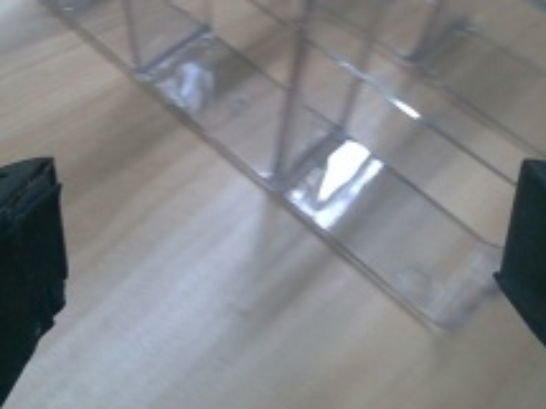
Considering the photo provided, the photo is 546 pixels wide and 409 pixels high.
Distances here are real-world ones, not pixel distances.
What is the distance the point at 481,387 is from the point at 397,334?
31 mm

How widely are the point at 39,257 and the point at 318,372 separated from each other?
0.381 ft

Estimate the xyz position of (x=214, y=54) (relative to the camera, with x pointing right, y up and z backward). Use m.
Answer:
(-0.027, 0.068, -0.248)

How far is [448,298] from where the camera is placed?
0.659 feet

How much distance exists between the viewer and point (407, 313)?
0.197 meters

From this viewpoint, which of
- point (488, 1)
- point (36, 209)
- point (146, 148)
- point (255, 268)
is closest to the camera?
point (36, 209)

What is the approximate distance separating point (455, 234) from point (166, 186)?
0.370 ft

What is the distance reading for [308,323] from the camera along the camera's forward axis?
0.625 feet

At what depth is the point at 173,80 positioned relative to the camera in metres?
0.238

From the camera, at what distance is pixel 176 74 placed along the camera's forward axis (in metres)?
0.240

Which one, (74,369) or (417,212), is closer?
(74,369)

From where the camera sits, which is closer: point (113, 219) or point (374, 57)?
point (113, 219)

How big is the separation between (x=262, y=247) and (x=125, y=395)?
69mm

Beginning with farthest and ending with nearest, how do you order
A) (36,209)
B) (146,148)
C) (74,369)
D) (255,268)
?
1. (146,148)
2. (255,268)
3. (74,369)
4. (36,209)

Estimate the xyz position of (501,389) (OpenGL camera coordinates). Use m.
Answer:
(0.076, -0.062, -0.187)

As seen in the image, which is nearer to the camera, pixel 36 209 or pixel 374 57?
pixel 36 209

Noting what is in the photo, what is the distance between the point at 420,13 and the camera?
0.905ft

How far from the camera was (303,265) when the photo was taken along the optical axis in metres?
0.201

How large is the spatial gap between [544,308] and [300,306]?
10.8 cm

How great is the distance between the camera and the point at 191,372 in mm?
178

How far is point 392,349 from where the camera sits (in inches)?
7.46

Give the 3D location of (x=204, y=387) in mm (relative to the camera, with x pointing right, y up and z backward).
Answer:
(-22, -58, -176)

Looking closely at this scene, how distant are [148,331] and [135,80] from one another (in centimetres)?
11.2
